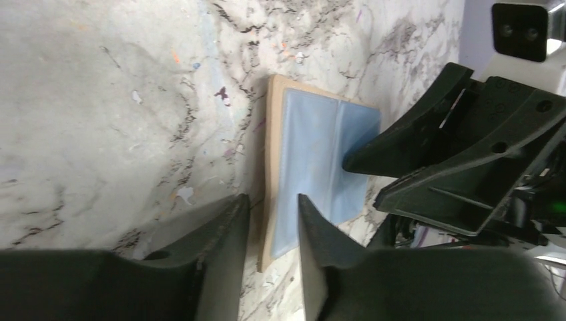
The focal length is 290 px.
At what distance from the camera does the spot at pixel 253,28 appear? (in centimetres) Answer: 13.7 cm
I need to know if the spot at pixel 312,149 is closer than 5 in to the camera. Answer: no
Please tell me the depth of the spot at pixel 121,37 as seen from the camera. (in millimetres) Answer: 93 mm
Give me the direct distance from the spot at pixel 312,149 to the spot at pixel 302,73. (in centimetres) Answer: 4.8 cm
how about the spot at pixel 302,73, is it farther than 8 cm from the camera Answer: yes
